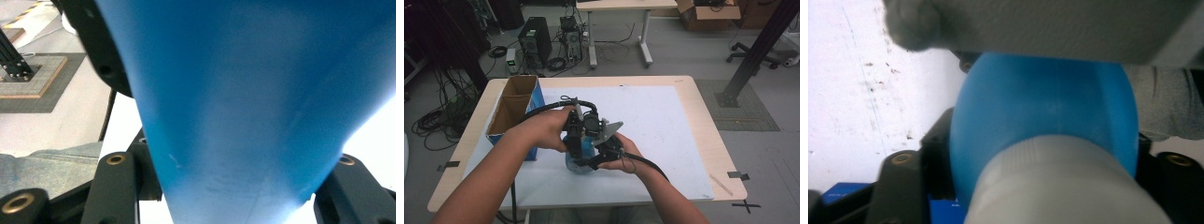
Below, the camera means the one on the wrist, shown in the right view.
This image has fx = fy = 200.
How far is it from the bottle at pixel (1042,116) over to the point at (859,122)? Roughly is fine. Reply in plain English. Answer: The real-world distance between the bottle at pixel (1042,116) and the point at (859,122) is approximately 29 cm.
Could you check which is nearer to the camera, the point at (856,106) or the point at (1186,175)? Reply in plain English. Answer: When the point at (856,106) and the point at (1186,175) are compared by distance to the camera, the closer is the point at (1186,175).
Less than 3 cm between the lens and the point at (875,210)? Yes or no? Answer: No.
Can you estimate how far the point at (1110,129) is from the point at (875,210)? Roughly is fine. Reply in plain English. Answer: From the point at (875,210) to the point at (1110,129) it is 8 cm.
